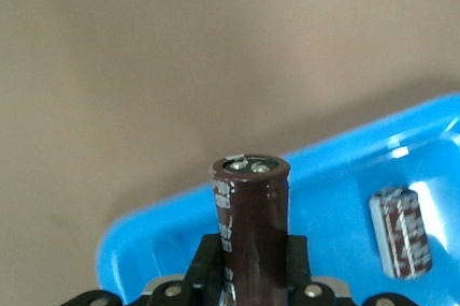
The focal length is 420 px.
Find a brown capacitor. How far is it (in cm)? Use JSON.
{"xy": [252, 242], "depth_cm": 14.6}
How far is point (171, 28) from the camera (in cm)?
27.1
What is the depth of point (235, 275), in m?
0.149
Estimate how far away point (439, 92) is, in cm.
25.6
